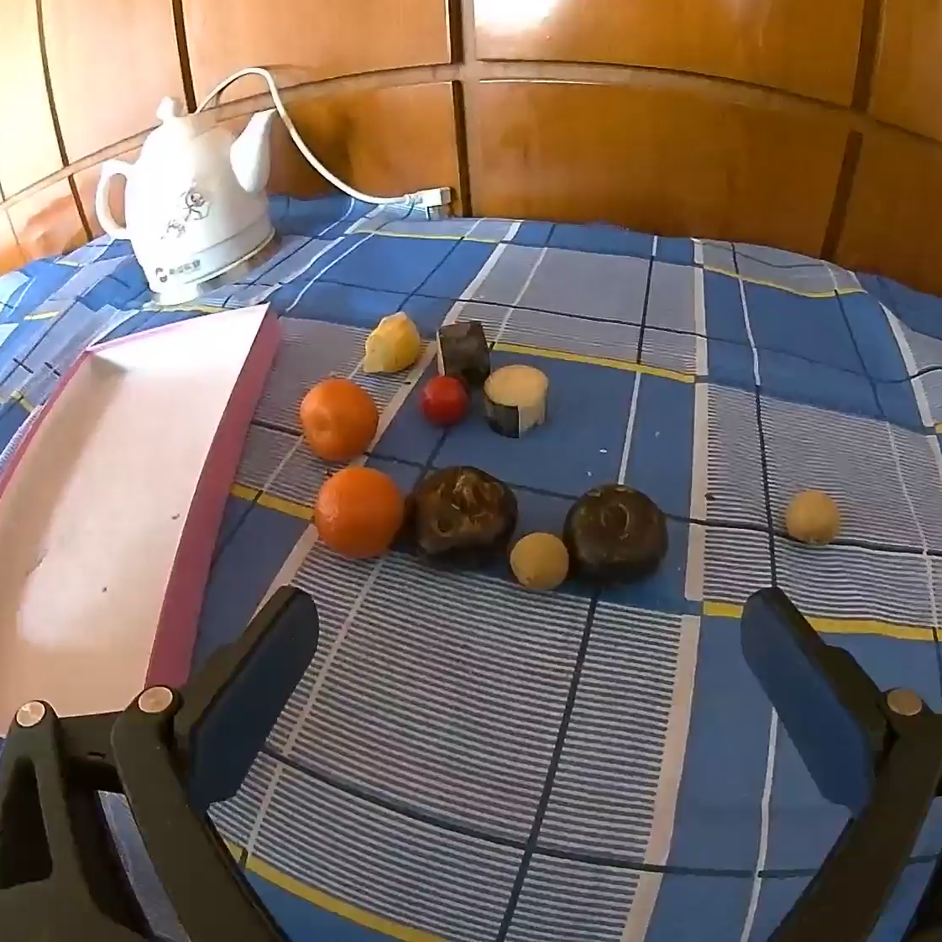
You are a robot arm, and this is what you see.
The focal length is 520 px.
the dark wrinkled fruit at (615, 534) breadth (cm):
4.2
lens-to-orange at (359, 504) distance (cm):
20.2
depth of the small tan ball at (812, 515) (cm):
21.2
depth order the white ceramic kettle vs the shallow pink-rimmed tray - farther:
white ceramic kettle
